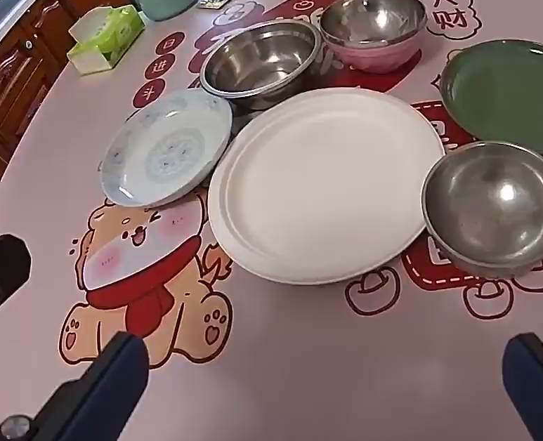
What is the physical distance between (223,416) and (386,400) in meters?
0.130

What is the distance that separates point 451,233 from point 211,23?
0.575m

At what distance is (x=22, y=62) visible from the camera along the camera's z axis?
1491 millimetres

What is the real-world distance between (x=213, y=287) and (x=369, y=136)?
21.3cm

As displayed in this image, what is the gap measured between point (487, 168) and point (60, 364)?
0.449 m

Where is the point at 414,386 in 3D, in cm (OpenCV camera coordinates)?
(10.0, 12.1, 28.2)

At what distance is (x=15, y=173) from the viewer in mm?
646

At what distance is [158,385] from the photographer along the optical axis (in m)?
0.352

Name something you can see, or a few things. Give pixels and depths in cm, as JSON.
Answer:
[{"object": "white plate", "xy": [329, 184], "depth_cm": 40.6}, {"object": "large steel bowl", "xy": [263, 66], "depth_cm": 53.6}, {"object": "green plate", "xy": [522, 97], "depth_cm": 37.6}, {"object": "pink bowl", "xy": [374, 28], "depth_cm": 46.3}, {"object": "small steel bowl", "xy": [495, 205], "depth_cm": 29.7}, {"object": "blue patterned plate", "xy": [169, 146], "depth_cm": 51.3}]

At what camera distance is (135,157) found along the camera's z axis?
0.523 metres

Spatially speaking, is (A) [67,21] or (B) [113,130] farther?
(A) [67,21]

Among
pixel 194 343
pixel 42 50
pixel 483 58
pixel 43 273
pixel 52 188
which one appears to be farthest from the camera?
pixel 42 50

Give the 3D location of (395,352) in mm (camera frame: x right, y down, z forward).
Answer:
(91, 100, 301)

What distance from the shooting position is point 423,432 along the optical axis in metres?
0.261

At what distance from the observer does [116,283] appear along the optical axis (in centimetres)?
43.2

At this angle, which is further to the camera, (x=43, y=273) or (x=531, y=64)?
(x=43, y=273)

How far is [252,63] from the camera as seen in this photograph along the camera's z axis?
1.758 feet

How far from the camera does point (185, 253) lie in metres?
0.421
